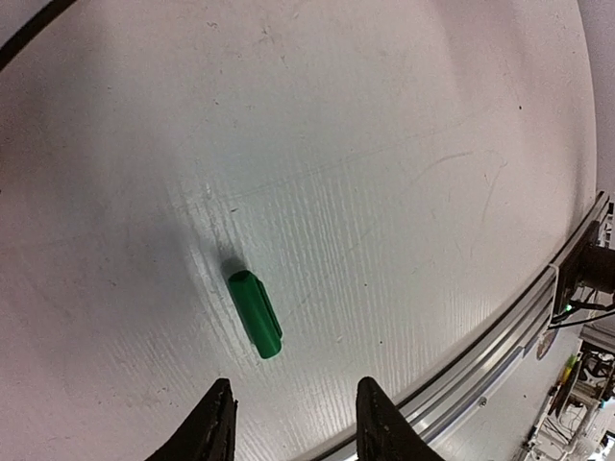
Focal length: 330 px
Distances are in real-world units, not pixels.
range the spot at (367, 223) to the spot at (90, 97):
0.139 m
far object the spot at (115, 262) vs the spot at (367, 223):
The spot at (367, 223)
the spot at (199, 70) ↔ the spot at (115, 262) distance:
0.081 m
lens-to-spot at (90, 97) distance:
0.097 m
